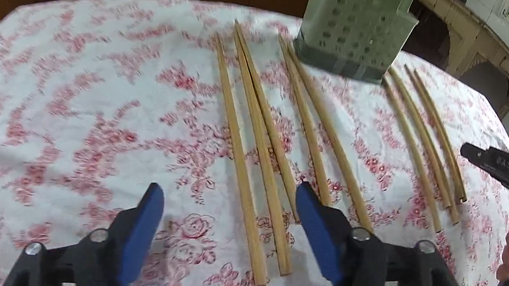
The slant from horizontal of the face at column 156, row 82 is 0 degrees.
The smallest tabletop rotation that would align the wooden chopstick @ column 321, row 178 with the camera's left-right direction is 74 degrees.
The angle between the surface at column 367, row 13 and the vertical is 3 degrees.
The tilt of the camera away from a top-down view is 38 degrees.
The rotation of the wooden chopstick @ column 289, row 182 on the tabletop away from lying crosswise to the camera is 65 degrees.
